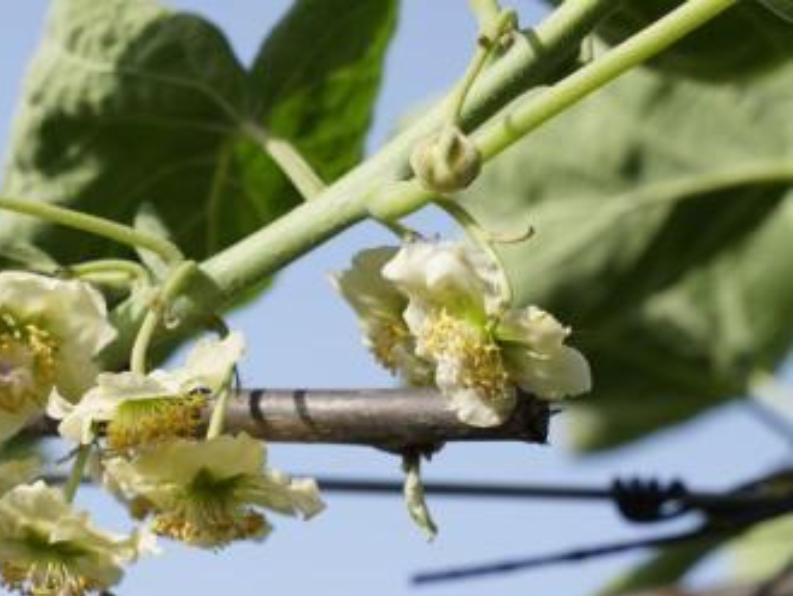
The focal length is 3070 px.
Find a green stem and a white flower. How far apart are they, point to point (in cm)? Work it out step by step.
Green stem: pixel (61, 218), depth ≈ 67.3 cm
White flower: pixel (208, 488), depth ≈ 63.1 cm
Offset in the image plane ≈ 6.5 cm
Depth offset = 67.3 − 63.1 = 4.2 cm
Total distance = √(offset in the image plane² + depth offset²) = √(6.5² + 4.2²) = 7.7 cm
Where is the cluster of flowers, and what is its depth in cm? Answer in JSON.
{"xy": [92, 416], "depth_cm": 62.9}
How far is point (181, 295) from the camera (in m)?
0.66
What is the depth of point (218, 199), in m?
0.79
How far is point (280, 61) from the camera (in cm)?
76.6
